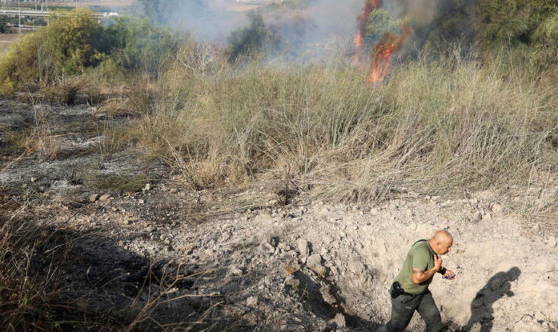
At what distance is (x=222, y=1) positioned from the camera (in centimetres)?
2553

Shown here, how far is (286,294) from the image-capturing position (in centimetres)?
370

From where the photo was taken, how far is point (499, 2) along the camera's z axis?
12726 millimetres

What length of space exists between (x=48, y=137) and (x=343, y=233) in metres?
4.81

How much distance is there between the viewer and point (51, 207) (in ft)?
16.2

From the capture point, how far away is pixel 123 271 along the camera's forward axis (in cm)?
389

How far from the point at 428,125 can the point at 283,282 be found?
3.20 meters

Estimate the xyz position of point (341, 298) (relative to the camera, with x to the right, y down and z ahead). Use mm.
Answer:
(536, 1135, 4100)

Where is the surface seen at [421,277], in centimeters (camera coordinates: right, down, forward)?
(90, 70, 301)

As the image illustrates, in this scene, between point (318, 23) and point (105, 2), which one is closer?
point (318, 23)

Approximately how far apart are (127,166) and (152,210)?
167cm

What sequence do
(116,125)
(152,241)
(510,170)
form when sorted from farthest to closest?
(116,125) → (510,170) → (152,241)

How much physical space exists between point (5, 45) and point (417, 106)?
68.5ft

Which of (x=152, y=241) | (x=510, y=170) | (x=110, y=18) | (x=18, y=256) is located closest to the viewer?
(x=18, y=256)

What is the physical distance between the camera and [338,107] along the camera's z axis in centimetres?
621

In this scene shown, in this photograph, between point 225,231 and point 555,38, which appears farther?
point 555,38

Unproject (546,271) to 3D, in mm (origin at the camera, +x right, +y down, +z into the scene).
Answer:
(2238, 886, 4039)

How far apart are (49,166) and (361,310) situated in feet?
15.4

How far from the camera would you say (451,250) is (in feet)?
14.7

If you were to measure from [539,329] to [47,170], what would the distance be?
586 centimetres

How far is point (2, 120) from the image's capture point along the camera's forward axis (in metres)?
9.07

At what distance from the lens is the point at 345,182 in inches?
211
